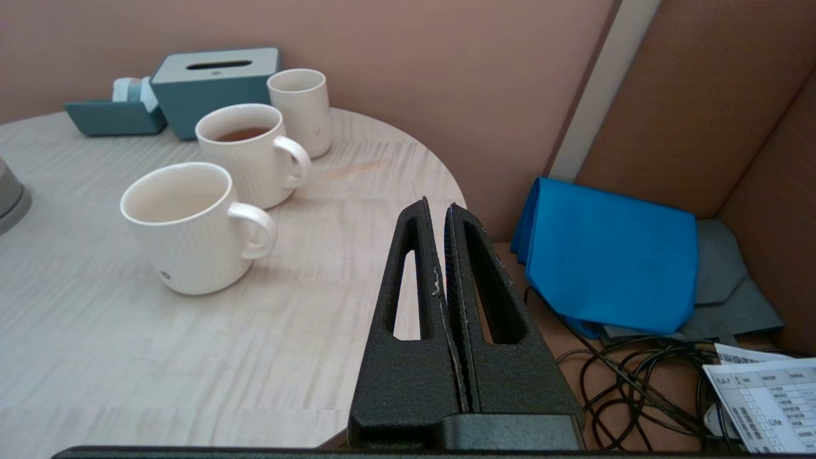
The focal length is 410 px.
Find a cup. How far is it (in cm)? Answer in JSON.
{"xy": [190, 229], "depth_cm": 34.3}
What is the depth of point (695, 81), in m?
0.628
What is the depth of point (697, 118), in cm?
67.1
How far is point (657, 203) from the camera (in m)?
0.793
